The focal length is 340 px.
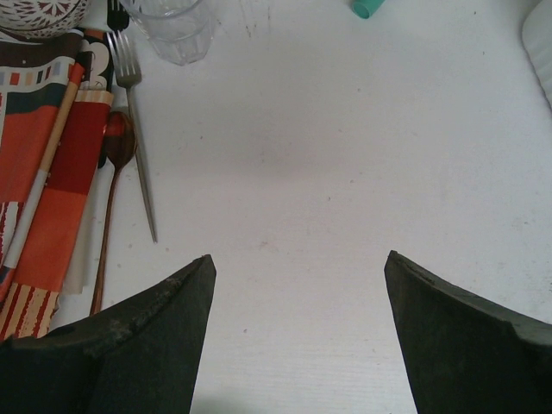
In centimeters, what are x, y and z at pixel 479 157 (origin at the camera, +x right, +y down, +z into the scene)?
(22.8, -5.7, 37.6)

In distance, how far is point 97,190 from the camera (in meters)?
0.344

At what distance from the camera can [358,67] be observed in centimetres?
37.8

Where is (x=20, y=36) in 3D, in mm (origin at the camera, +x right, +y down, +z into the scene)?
(-266, -178, 346)

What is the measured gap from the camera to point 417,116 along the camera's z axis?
37.7 centimetres

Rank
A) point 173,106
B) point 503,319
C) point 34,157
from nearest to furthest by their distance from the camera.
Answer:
1. point 503,319
2. point 34,157
3. point 173,106

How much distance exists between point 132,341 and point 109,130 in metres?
0.317

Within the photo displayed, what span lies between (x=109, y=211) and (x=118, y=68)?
6.02 inches

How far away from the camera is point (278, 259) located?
35.1 cm

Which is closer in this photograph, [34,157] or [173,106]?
[34,157]

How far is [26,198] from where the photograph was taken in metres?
0.308

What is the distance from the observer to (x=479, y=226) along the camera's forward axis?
0.367 meters

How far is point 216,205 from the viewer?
0.353 meters

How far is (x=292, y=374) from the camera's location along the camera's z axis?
1.114 ft

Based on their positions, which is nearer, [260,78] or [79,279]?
[79,279]

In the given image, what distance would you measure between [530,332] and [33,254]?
37.4cm

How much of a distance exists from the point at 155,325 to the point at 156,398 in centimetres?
2.0
